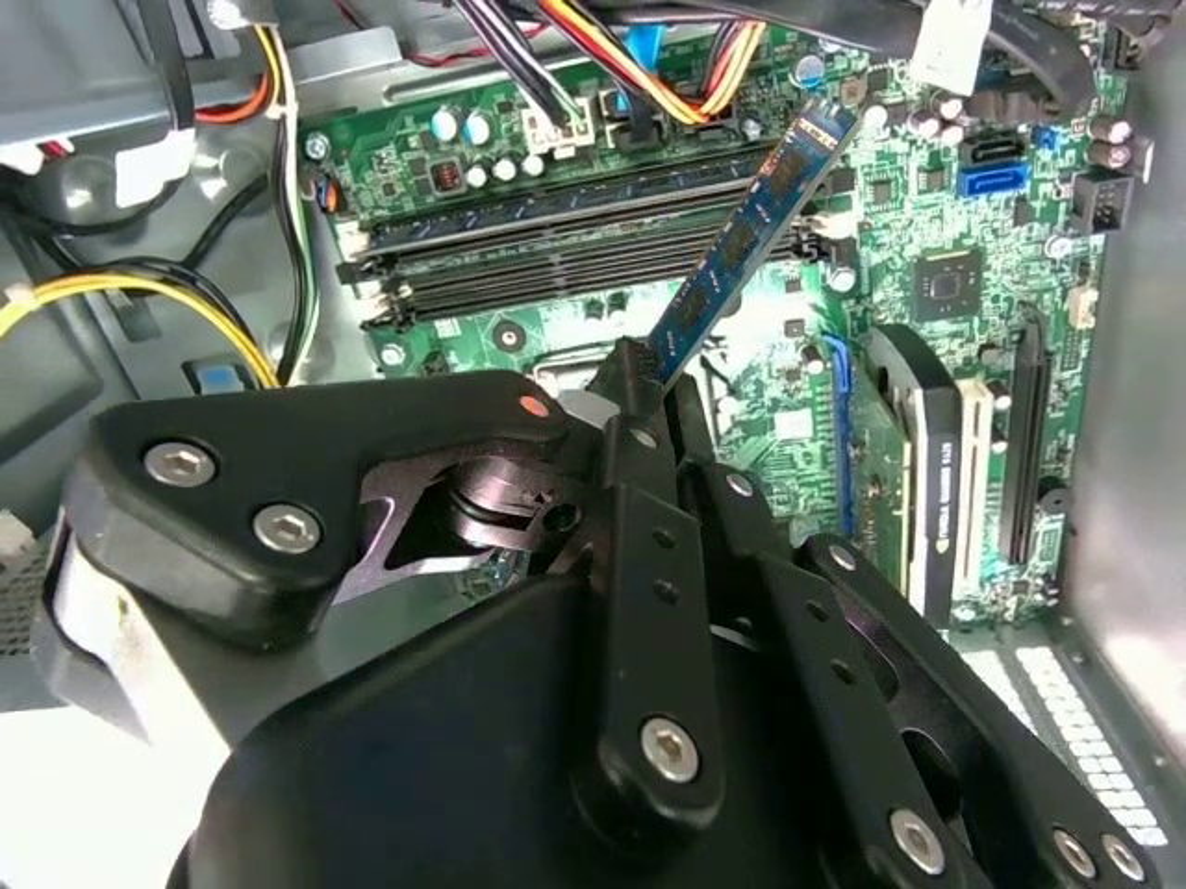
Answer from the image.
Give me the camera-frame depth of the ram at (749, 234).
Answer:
Around 0.154 metres.
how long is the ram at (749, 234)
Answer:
Around 0.062 metres.
